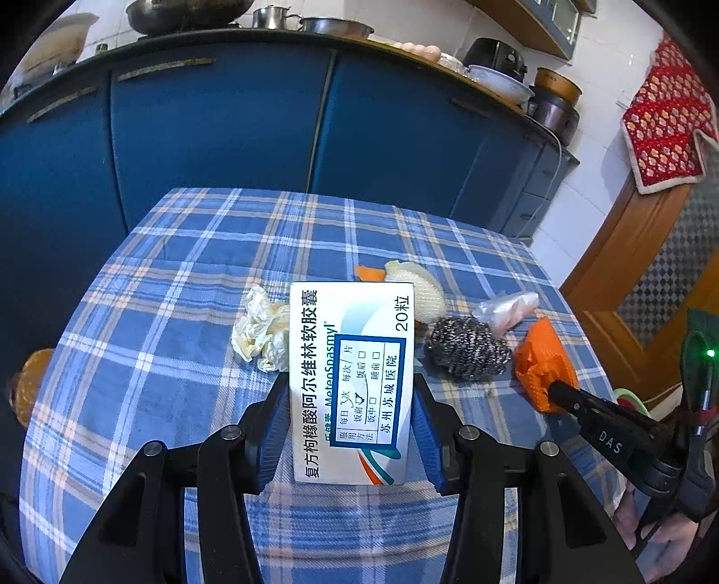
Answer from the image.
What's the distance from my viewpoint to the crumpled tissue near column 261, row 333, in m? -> 0.153 m
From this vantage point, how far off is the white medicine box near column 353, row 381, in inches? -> 4.1 in
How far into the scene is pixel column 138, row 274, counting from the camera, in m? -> 0.197 m
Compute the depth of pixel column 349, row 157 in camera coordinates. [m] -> 0.508 m
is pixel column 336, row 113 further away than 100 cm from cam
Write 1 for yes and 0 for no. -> 0
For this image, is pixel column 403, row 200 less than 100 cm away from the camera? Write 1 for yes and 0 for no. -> 1
